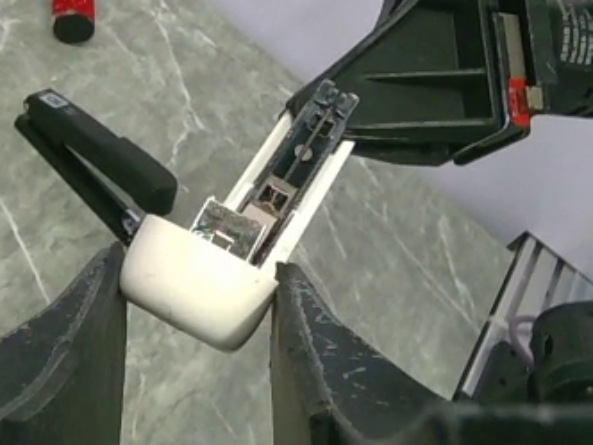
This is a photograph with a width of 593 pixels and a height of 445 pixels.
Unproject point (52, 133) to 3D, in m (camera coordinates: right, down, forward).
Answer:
(-0.188, -0.069, 0.521)

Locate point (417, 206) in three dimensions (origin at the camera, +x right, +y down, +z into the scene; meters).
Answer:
(0.124, -0.018, 0.742)

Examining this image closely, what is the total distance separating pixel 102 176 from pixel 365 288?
0.805 ft

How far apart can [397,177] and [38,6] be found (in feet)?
1.331

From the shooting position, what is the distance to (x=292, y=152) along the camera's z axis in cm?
24.4

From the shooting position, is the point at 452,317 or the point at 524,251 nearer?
the point at 452,317

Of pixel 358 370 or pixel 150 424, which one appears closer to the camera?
pixel 358 370

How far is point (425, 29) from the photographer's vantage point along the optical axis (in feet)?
0.944

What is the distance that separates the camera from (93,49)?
64.6cm

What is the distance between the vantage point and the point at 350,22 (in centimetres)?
77.6

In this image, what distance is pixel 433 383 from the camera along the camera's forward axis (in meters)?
0.590

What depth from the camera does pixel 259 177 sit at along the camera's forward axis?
23.5cm

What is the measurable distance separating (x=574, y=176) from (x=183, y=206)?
42.5 cm

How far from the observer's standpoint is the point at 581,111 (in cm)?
32.9

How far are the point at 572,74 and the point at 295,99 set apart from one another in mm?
126

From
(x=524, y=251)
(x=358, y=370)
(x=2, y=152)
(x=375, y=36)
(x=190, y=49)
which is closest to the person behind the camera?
(x=358, y=370)

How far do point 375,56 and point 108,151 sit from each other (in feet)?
0.920

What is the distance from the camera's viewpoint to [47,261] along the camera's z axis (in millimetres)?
476

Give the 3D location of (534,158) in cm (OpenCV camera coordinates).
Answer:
(25.1, -6.9, 76.3)

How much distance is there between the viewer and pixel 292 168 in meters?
0.239

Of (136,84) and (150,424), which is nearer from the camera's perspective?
(150,424)

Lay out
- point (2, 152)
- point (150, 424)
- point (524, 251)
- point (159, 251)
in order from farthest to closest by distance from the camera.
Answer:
point (524, 251) → point (2, 152) → point (150, 424) → point (159, 251)

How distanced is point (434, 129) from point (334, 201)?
15.78 inches
